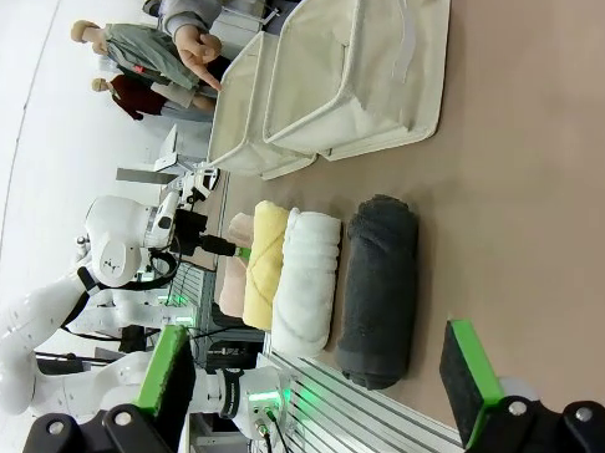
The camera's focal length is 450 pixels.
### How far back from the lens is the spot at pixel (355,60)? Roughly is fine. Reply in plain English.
The z-distance from the camera to the spot at pixel (355,60) is 44 cm.

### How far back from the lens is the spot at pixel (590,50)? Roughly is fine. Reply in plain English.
The z-distance from the camera to the spot at pixel (590,50) is 32 cm.

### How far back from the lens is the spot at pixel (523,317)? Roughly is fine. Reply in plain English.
The z-distance from the camera to the spot at pixel (523,317) is 36 cm.

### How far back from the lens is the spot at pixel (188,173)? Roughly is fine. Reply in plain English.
The z-distance from the camera to the spot at pixel (188,173) is 265 cm.

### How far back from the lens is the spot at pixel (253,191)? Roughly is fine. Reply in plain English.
The z-distance from the camera to the spot at pixel (253,191) is 109 cm.

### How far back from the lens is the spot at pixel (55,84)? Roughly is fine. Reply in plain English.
The z-distance from the camera to the spot at pixel (55,84) is 461 cm.

